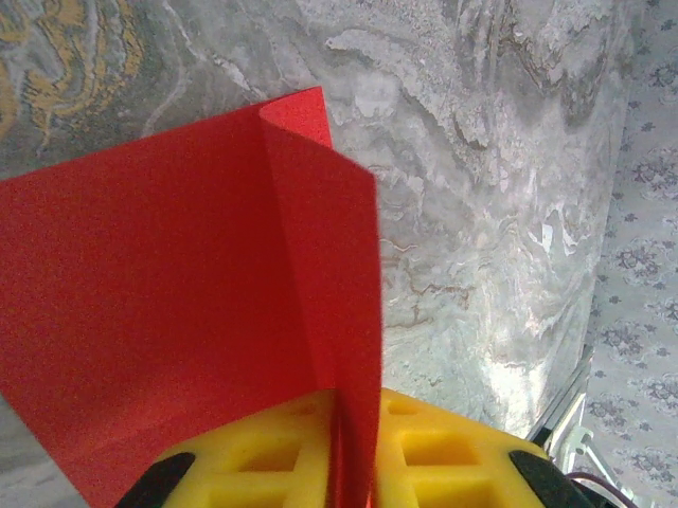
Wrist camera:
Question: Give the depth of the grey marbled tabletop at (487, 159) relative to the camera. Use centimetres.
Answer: 21.6 centimetres.

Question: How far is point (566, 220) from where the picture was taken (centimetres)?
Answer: 35.3 centimetres.

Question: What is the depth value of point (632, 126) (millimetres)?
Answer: 522 millimetres.

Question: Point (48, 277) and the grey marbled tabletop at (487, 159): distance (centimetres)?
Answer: 19.8 centimetres.

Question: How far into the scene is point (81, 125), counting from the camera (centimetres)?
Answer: 8.0 centimetres.

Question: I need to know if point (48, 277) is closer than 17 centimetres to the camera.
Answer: Yes.

